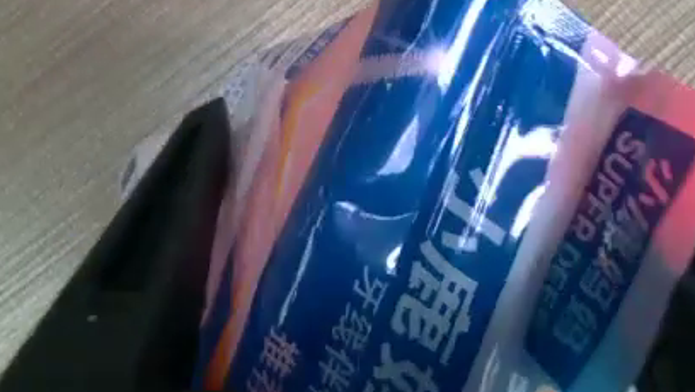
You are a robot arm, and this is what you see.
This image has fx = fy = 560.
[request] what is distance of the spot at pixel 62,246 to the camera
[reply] Maybe 19.7 cm.
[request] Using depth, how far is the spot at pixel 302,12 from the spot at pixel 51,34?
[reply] It comes to 9.2 cm.
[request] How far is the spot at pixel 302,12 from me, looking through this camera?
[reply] About 20.3 cm from the camera.
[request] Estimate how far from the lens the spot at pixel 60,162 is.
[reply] Looks like 19.8 cm.
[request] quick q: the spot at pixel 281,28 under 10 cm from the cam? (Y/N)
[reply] N.
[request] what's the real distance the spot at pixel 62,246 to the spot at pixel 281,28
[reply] 11.0 cm
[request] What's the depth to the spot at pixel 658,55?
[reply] It's 20.7 cm away.
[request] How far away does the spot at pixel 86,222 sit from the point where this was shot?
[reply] The camera is 19.8 cm from the spot at pixel 86,222.
